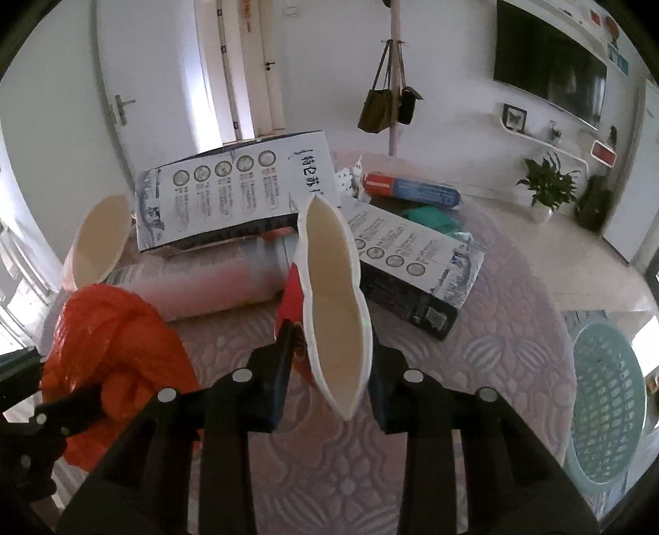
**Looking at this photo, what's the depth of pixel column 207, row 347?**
15.6 cm

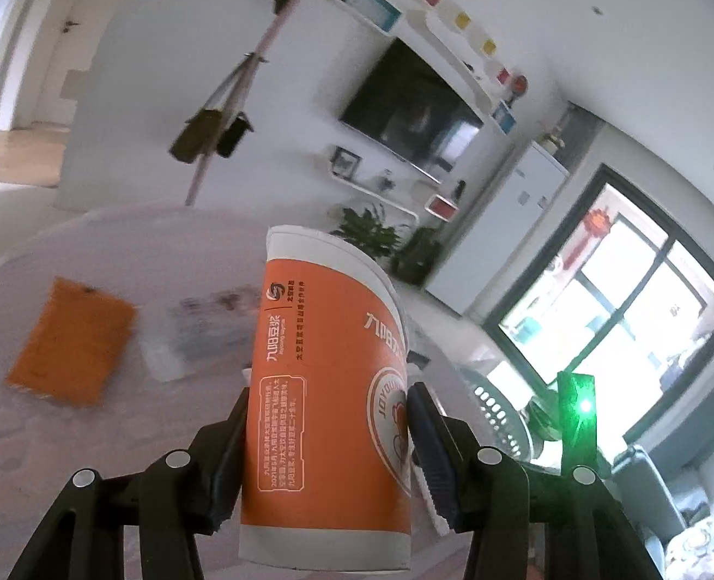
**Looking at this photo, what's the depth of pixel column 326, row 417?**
8.4 cm

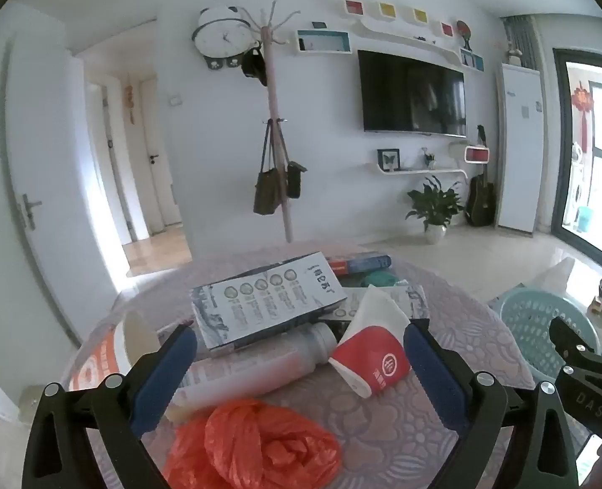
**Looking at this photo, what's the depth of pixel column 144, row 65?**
192.1 cm

